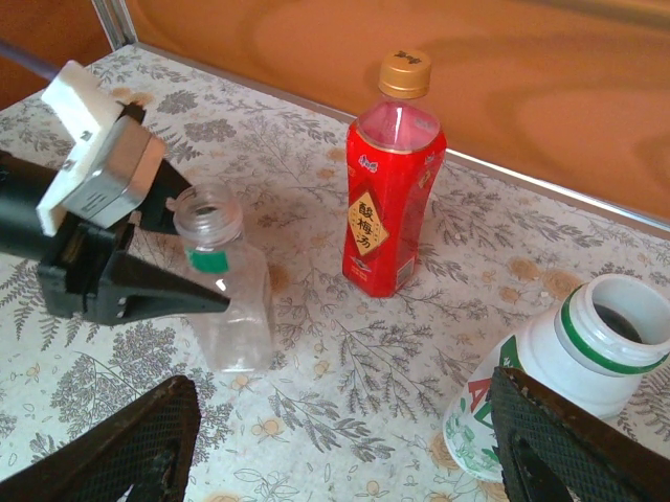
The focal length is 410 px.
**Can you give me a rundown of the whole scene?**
Three bottles are on a surface with a leafy print: a clear one on the left, a red-labelled one with an orange-gold cap towards the back, and a white one with green markings on the right. A black and white gripper reaches in from the left with its jaws around the clear bottle, and two black ridged fingers show at the bottom edge. An orange panel runs along the back.

**What's the distance to the red bottle located at [387, 204] from the camera position (centimetres)?**
29.0 cm

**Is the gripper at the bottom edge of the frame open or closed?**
Open, fingers apart

**Which has the lower depth value, the white bottle located at [560, 366] or the gold cap located at [404, 73]?**
the white bottle

**what is distance between the white bottle located at [560, 366] and pixel [17, 88]
In centimetres, please.**
82.9 cm

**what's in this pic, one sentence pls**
A view past two black gripper fingers of a patterned surface holding several bottles, with another gripper coming in from the side.

